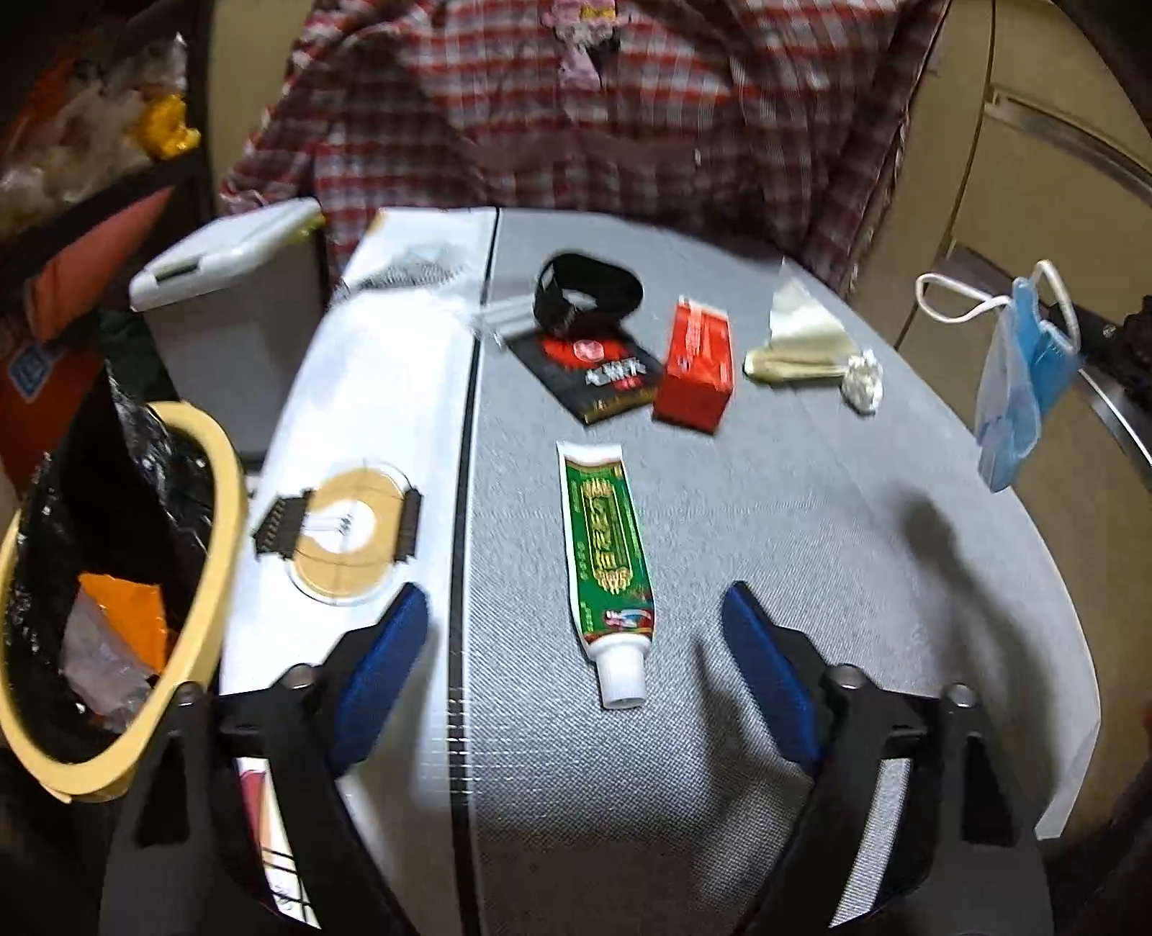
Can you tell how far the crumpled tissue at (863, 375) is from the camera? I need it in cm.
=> ~25.2 centimetres
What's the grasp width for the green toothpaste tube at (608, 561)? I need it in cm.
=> ~2.7 centimetres
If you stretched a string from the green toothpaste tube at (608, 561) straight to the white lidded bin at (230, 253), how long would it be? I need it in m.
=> ~0.432 metres
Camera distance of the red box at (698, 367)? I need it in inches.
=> ~7.9 inches
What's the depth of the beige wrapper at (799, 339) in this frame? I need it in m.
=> ~0.244 metres
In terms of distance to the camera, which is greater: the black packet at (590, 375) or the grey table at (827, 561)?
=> The black packet
